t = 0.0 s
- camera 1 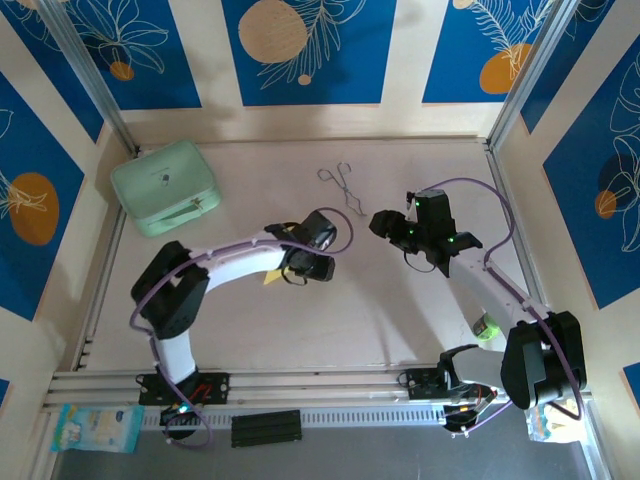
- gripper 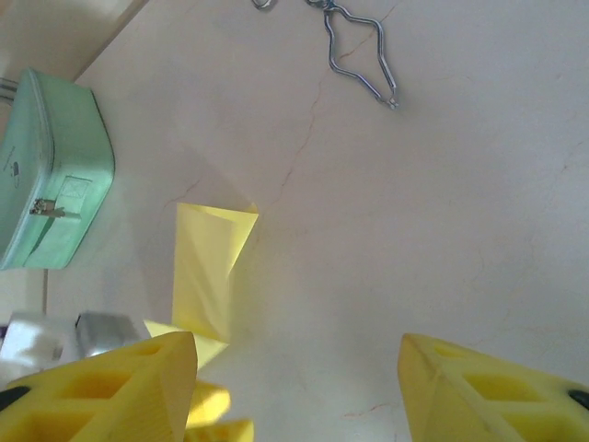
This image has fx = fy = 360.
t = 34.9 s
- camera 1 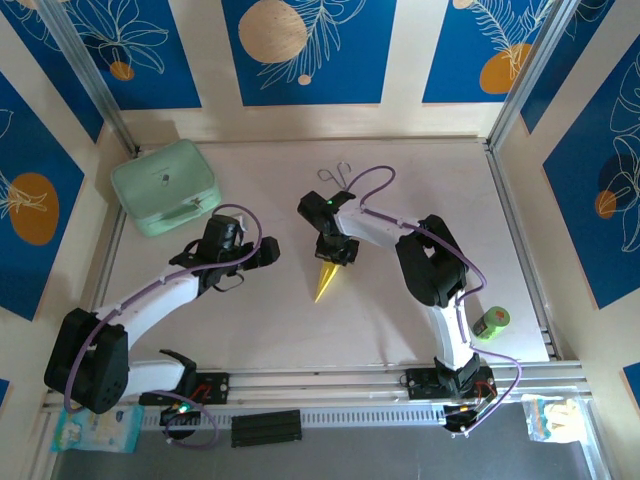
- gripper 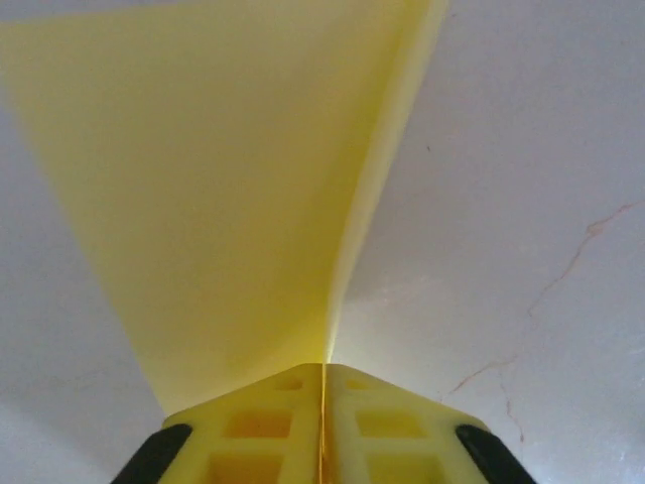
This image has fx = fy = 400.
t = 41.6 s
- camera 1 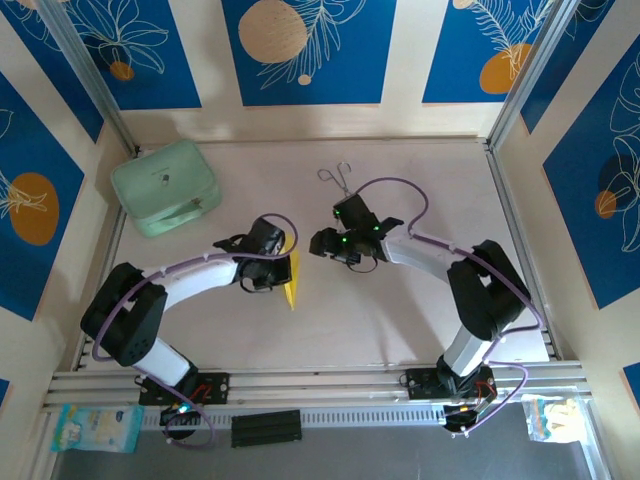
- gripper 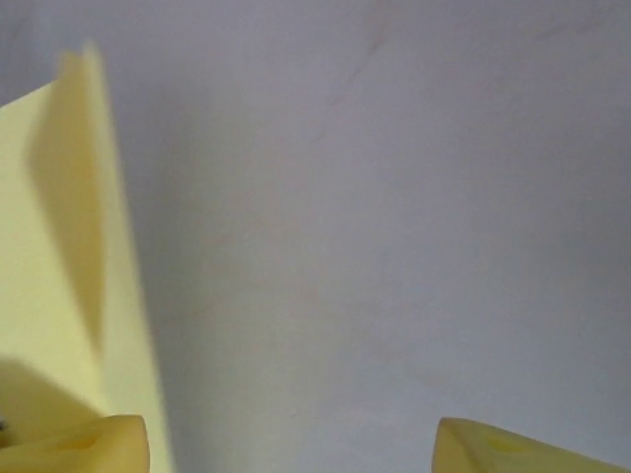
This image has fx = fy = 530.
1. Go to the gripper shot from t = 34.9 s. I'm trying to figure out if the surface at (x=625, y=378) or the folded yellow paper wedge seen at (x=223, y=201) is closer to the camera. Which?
The folded yellow paper wedge seen at (x=223, y=201) is closer.
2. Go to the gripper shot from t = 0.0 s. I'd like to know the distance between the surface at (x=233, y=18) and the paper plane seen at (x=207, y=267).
That's roughly 24.8 cm.
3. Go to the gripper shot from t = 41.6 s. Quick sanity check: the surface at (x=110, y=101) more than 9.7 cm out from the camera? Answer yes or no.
yes
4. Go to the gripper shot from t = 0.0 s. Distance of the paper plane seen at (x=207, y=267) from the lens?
Roughly 34.0 cm.
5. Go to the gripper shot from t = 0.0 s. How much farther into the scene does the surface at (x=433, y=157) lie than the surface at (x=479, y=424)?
16.4 cm.
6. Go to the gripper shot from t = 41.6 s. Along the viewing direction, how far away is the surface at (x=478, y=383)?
14.7 cm.
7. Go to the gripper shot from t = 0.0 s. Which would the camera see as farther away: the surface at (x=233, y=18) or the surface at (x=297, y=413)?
My answer is the surface at (x=233, y=18).
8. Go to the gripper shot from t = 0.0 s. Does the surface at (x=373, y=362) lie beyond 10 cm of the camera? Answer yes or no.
yes
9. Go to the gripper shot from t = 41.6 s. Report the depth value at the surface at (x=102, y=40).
Somewhere near 20.9 cm.
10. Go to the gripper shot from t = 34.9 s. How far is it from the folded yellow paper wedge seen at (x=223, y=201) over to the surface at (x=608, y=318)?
approx 11.8 cm
